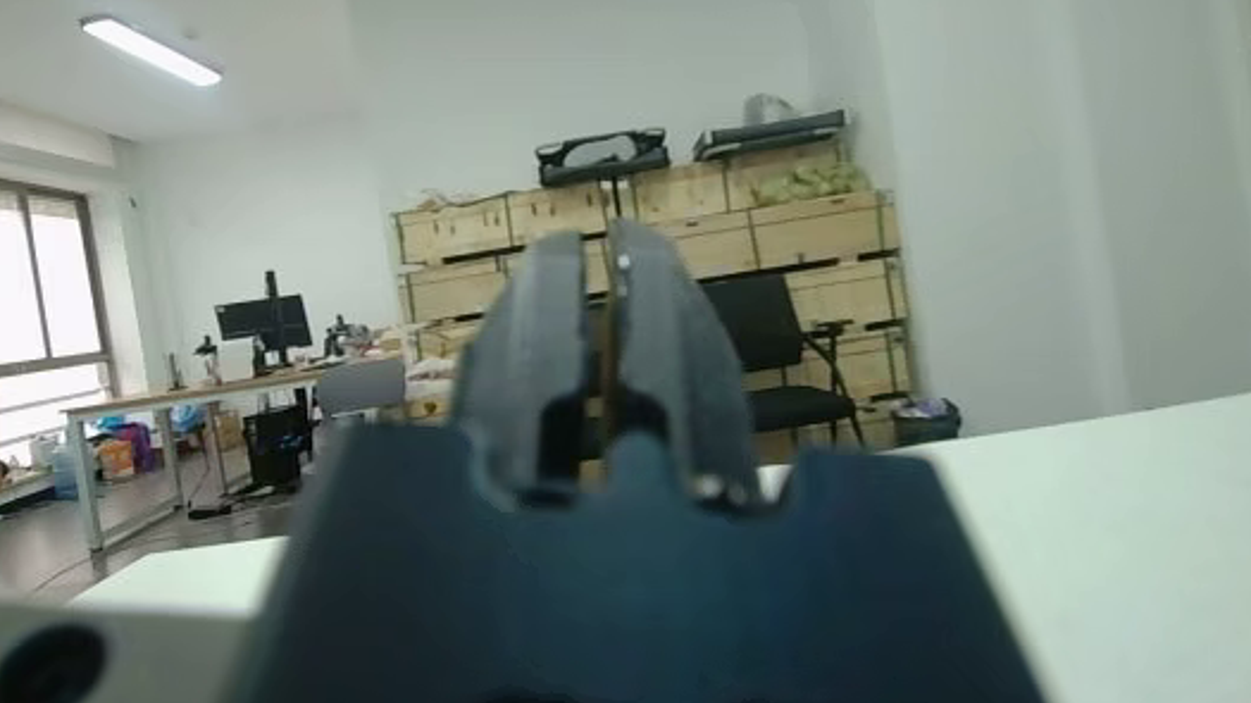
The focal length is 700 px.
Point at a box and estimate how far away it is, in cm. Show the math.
Position in the image: (842, 225)
Endpoints: (813, 201), (822, 260)
Apparent size = √((822 - 813)² + (260 - 201)²) = 60 px
Physical size ≈ 28.8 cm
Depth = focal length × physical size / apparent size = 700 × 28.8 / 60 = 336.0 cm
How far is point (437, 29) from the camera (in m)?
3.747
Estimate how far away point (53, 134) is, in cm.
490.6
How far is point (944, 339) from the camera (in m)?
2.979
